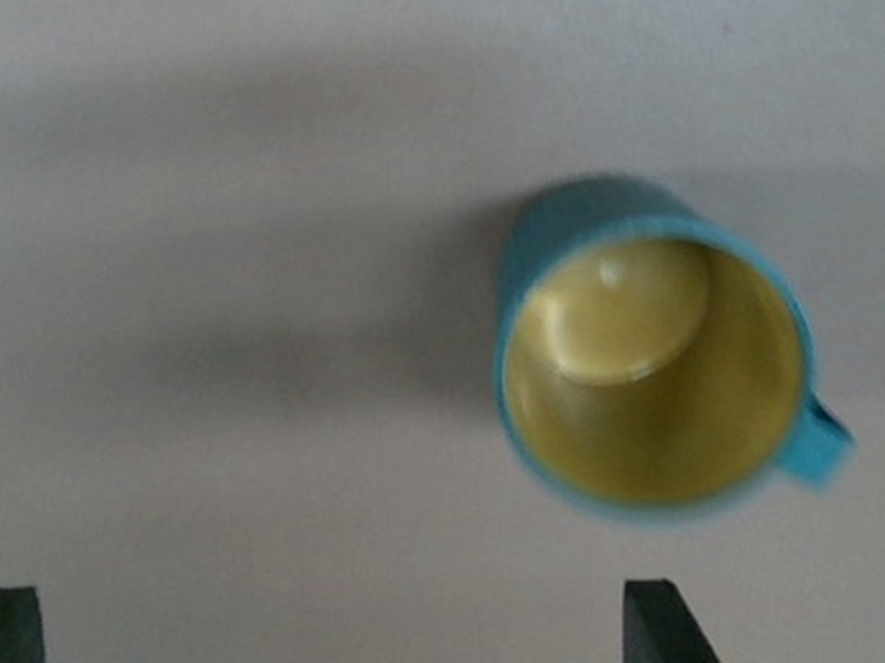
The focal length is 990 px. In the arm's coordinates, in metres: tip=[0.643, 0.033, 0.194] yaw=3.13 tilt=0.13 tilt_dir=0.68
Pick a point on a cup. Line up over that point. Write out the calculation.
Cup: pixel (656, 371)
Where the gripper would land: (418, 301)
Error right in the image ≈ 0.084 m
Error up in the image ≈ -0.025 m
Image right, in the arm's axes = (cos(yaw), sin(yaw)) = (cos(3.13), sin(3.13)) = (-1.000, 0.012)
Image up, in the arm's axes = (-sin(yaw), cos(yaw)) = (-0.012, -1.000)
Move = error right · image right + error up · image up = 0.084 · (-1.000, 0.012) + (-0.025) · (-0.012, -1.000) = (-0.084, 0.026) m
Target = tip + move = (0.643, 0.033) + (-0.084, 0.026) = (0.559, 0.059) m
Distance to move = √((-0.084)² + 0.026²) = 0.088 m
Lined up to begin with (within 0.02 m)? 0.088 ≥ 0.02, so no
